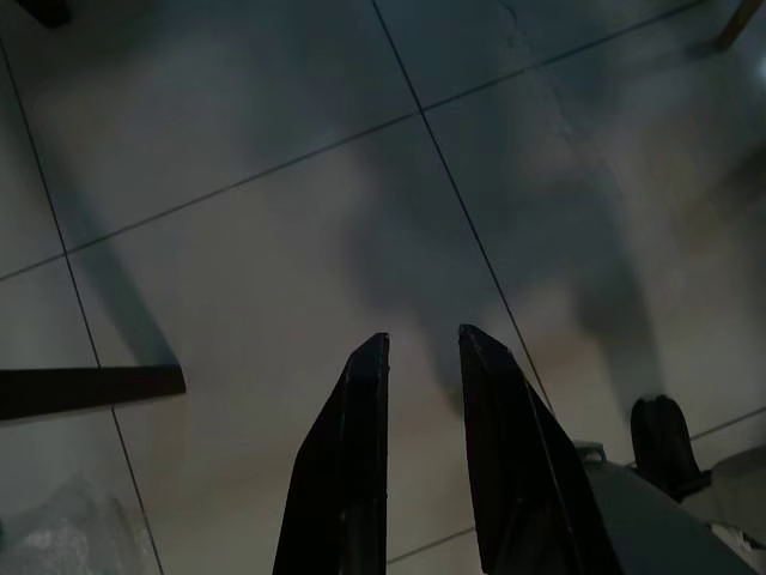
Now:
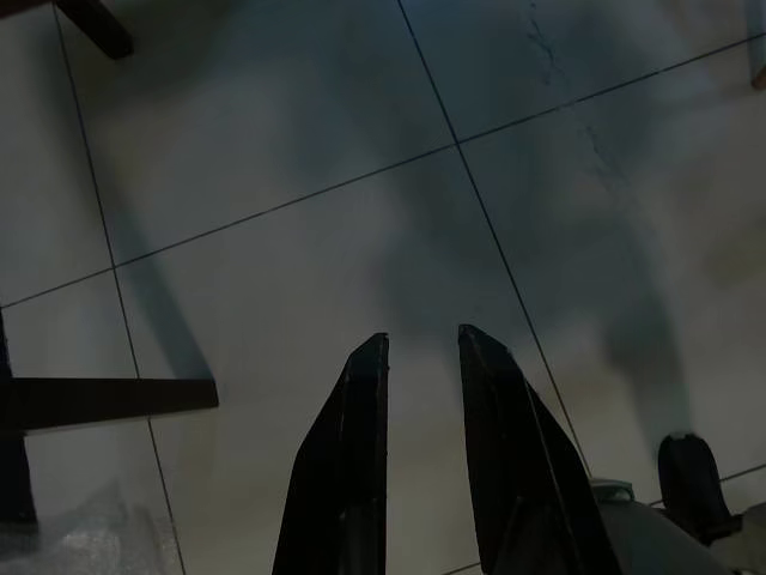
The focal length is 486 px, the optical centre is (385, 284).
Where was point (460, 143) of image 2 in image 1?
[424, 110]
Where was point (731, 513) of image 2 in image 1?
[701, 469]
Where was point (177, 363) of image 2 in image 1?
[139, 350]
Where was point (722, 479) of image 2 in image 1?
[692, 438]
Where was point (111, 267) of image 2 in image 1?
[63, 253]
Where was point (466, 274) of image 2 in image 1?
[435, 245]
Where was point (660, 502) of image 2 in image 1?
[633, 463]
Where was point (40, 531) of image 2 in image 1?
[3, 531]
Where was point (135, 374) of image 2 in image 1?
[96, 363]
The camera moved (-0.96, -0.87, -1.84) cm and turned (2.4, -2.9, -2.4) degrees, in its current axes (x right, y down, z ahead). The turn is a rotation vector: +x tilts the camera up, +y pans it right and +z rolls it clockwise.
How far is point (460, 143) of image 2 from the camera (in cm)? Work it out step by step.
Match in image 1: (424, 110)
Lens distortion: small
With the camera's turn undone = (424, 110) rotated by (-2.4, 2.9, 2.4) degrees = (455, 134)
Shift in y = 134 - 143 = -9 px, too small to triangulate
Estimated depth ~ 76.5 cm
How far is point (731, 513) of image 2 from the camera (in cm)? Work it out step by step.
Match in image 1: (701, 469)
Lens distortion: small
With the camera's turn undone = (701, 469) rotated by (-2.4, 2.9, 2.4) degrees = (734, 514)
Shift in x = 734 - 731 = 3 px, too small to triangulate
Estimated depth ~ 62.4 cm
